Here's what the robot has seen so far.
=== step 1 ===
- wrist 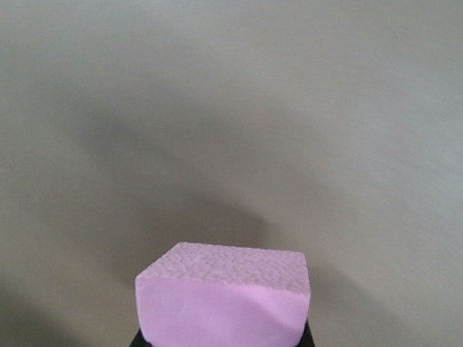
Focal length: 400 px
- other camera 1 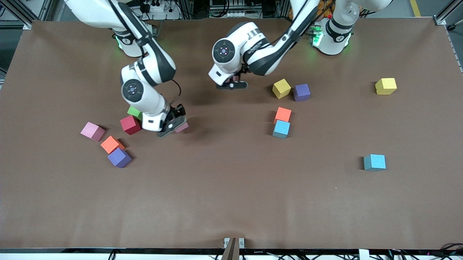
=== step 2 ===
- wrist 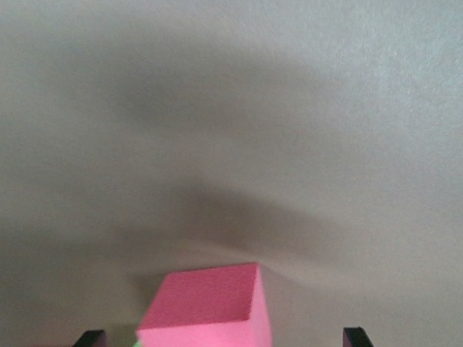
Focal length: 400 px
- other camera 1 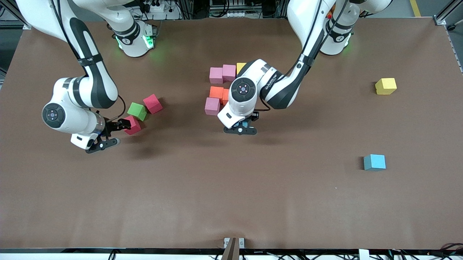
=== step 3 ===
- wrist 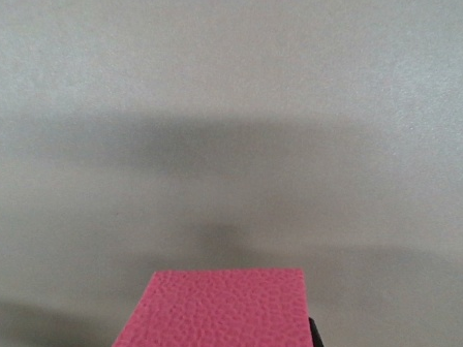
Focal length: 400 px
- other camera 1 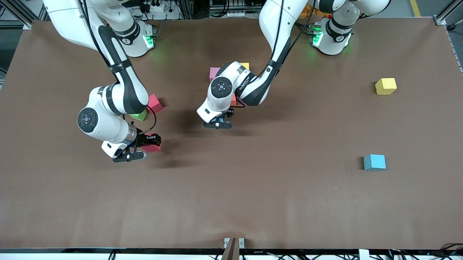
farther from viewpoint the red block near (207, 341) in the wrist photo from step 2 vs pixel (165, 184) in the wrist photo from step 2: pixel (165, 184) in the wrist photo from step 2
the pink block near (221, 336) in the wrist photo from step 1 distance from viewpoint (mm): 122
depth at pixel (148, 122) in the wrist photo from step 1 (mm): 237
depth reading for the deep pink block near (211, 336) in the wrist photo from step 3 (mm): 116
